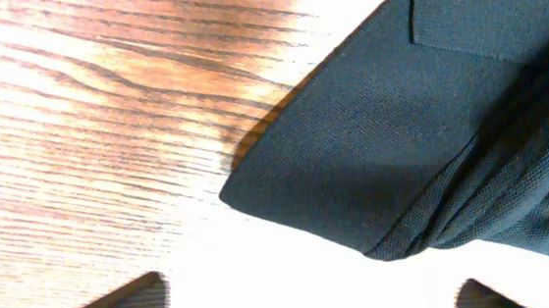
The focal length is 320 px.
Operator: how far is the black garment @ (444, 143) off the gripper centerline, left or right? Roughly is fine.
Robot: Right by 0.06 metres
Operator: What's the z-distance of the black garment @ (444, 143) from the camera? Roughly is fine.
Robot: 0.14 metres
